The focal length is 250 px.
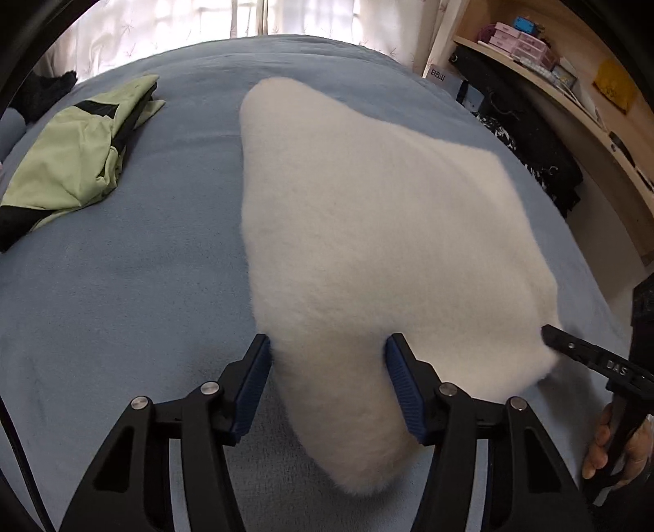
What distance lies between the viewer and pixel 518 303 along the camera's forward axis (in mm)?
151

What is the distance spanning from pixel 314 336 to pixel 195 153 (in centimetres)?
24.5

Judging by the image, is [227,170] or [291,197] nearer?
[291,197]

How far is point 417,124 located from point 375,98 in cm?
10.6

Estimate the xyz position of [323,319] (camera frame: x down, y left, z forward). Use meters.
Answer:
(0.018, 0.001, 0.109)

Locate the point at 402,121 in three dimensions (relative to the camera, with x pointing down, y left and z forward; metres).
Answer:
(-0.270, -0.133, 0.361)

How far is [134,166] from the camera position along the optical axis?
0.673ft

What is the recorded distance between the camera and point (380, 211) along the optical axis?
0.14 metres

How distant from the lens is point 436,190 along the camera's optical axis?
0.17 metres

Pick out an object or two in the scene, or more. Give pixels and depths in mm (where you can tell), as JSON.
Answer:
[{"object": "large cream fleece garment", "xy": [368, 228], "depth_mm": 127}, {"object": "blue bed", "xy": [122, 286], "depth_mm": 141}, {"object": "curtained window", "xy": [245, 20]}]

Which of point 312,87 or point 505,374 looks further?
point 312,87

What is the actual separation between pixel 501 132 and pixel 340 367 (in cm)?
105.2

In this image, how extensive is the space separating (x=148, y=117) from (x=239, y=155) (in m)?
0.22

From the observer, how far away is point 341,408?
0.10 metres

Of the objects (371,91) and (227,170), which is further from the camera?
(371,91)

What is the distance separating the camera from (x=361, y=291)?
115 mm

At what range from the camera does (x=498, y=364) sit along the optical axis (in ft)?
0.43

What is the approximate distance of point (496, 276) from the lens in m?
0.15
